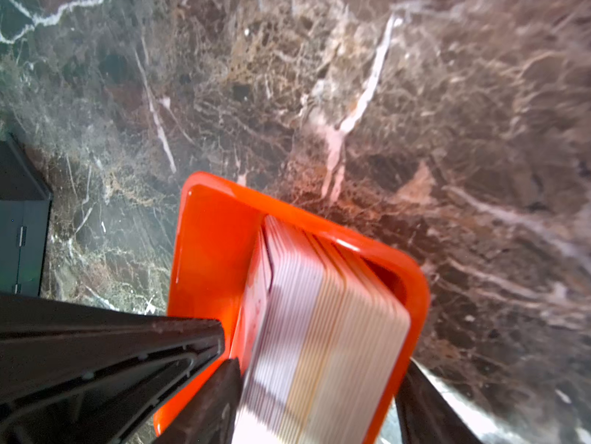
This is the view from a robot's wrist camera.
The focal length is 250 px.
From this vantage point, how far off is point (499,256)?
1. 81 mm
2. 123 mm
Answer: 1. 81 mm
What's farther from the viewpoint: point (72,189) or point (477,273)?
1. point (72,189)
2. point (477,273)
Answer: 1. point (72,189)
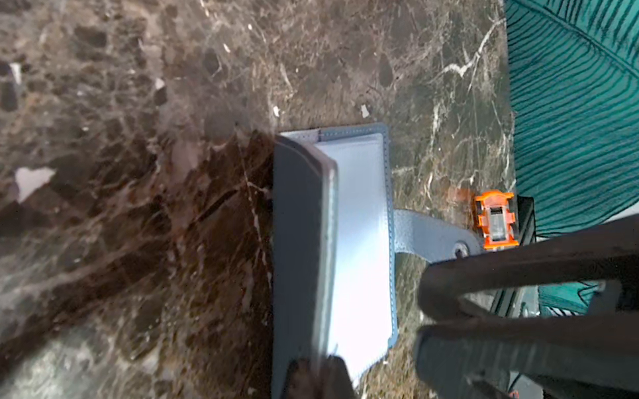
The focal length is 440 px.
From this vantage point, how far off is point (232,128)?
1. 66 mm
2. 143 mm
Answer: 2. 143 mm
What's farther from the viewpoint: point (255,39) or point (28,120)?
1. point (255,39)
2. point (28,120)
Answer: 1. point (255,39)
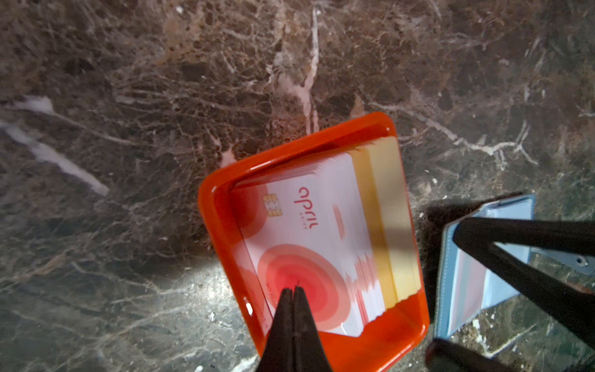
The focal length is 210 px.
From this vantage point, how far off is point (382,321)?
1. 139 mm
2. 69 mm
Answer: 1. 139 mm
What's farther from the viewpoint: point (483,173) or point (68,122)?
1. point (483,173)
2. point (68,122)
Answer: 1. point (483,173)
